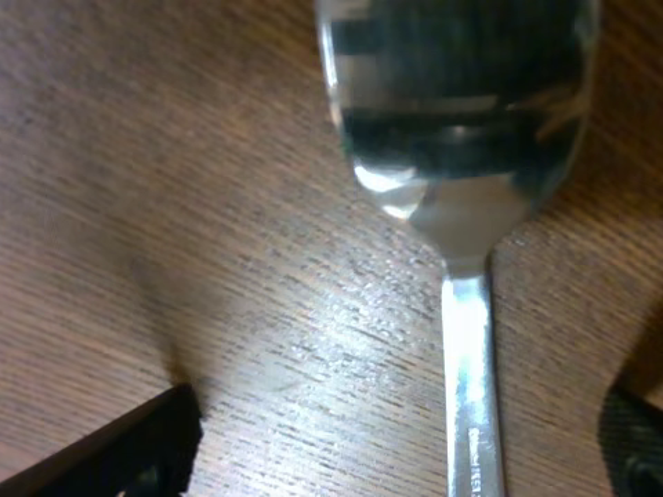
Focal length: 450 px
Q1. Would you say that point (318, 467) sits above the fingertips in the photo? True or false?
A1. false

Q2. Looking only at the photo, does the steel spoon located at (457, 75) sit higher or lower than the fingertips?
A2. higher

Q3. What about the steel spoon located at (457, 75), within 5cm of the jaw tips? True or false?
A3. false

